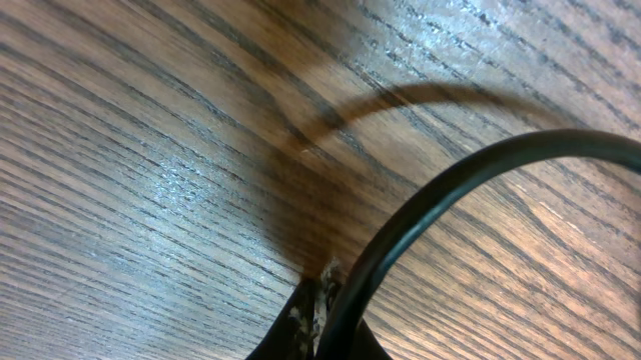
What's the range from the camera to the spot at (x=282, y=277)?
around 9.3 cm
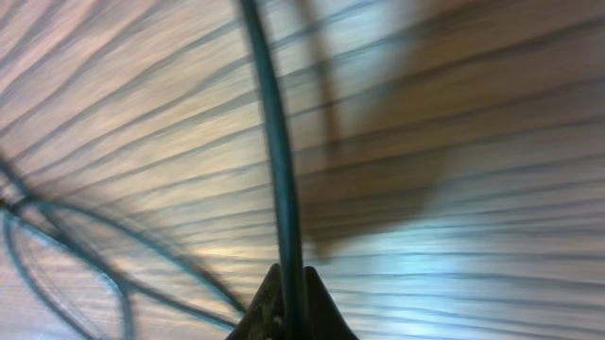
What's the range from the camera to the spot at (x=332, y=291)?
around 10.9 cm
